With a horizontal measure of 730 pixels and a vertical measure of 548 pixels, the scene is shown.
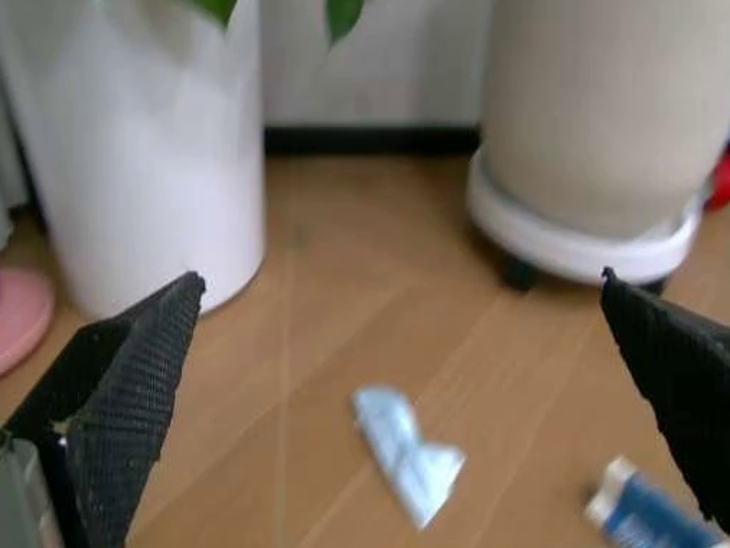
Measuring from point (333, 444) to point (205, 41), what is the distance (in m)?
0.423

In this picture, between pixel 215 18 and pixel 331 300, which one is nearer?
pixel 215 18

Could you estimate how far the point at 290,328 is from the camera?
0.742 metres

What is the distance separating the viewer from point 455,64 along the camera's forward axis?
44.45 inches

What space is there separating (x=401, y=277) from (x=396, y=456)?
0.321 meters

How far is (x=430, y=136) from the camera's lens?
1.189 meters

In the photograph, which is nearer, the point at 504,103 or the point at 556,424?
the point at 556,424

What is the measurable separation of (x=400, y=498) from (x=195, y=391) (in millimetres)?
307

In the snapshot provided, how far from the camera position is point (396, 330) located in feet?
2.467

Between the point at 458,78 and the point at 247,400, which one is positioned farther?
the point at 458,78

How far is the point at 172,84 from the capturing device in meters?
0.575

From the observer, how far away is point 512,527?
54.0 centimetres

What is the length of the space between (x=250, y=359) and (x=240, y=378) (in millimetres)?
31

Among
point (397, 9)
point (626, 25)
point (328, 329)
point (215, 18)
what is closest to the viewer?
point (215, 18)

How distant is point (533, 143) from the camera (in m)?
0.740

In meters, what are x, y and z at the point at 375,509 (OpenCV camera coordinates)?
(0.012, 0.209, 0.544)

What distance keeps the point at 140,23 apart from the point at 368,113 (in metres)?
0.692

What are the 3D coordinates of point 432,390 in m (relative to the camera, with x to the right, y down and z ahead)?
(0.096, 0.126, 0.673)

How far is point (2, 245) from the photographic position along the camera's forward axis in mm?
824

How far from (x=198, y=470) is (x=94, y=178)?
32.1cm

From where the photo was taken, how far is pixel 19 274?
2.409 ft

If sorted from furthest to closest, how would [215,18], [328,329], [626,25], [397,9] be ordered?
1. [397,9]
2. [328,329]
3. [626,25]
4. [215,18]

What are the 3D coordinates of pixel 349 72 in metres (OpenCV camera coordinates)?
(-0.038, -0.366, 1.119)
